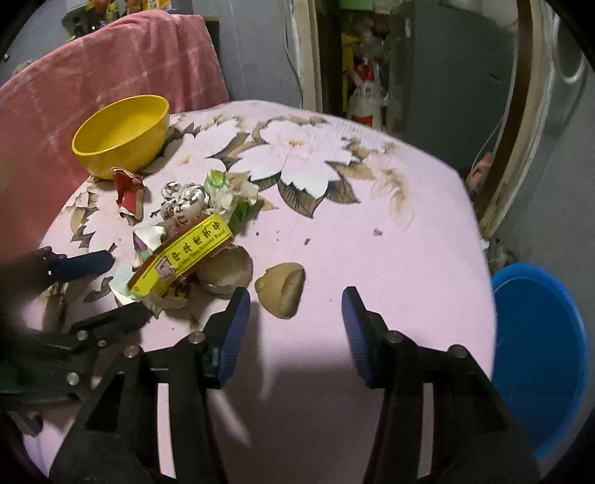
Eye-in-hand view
- Does the gap between the lens and the spot at [344, 264] exceed 10 cm?
= yep
- Relative to the camera, is the spot at [384, 183] farther off than the spot at [376, 98]?
= nope
- Range to the spot at [290, 170]? I need it in centimetres. Just the number.
= 18.7
- Quick one: depth of the spot at [475, 191]? I need it in centimetres. Just the number.
= 79.1
- Estimate depth: the spot at [308, 130]. I need it in centimetres. Just the number.
= 21.2
